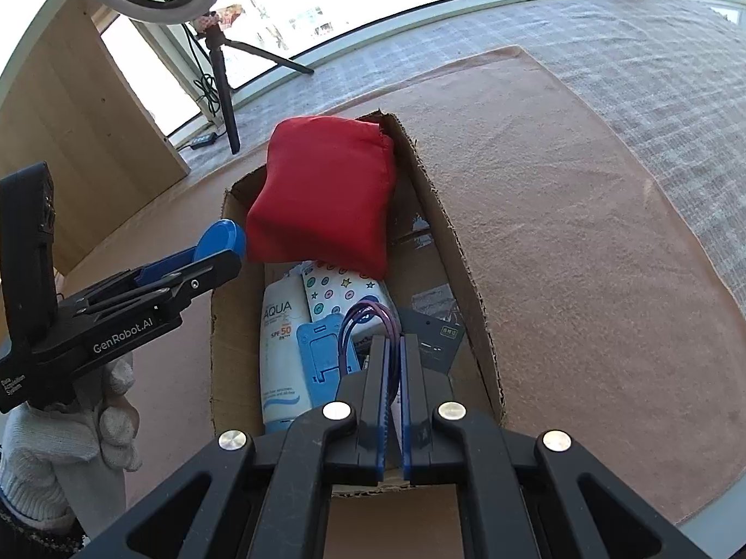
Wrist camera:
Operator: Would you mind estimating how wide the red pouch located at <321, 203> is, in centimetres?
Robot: Roughly 8.9 centimetres.
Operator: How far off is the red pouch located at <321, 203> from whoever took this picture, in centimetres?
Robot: Roughly 21.8 centimetres.
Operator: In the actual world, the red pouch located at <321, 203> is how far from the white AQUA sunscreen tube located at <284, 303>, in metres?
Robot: Roughly 0.079 metres.
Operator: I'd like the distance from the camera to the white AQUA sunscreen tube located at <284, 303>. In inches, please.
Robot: Roughly 9.3 inches.
